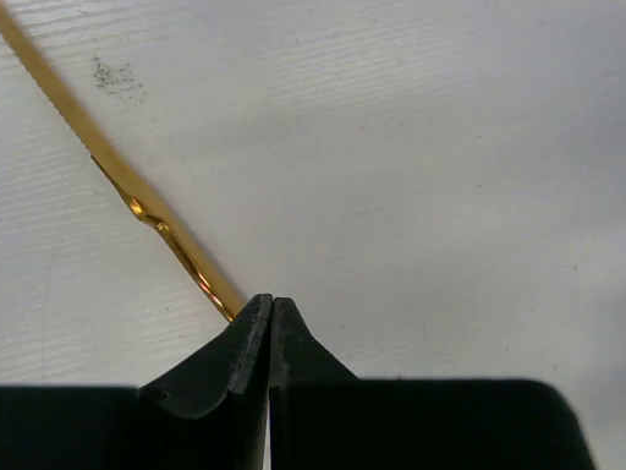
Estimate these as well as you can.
* **spatial distance pixel <48, 349> to pixel <394, 36> (cm):** 21.3
* **spatial distance pixel <528, 224> to pixel <76, 372> (cm):** 24.9
* **spatial distance pixel <610, 414> to pixel <406, 158> (cm):** 25.6
* **measured depth of pixel <250, 382> (cm):** 8.1
* **pixel <48, 349> camera distance (cm):** 21.3
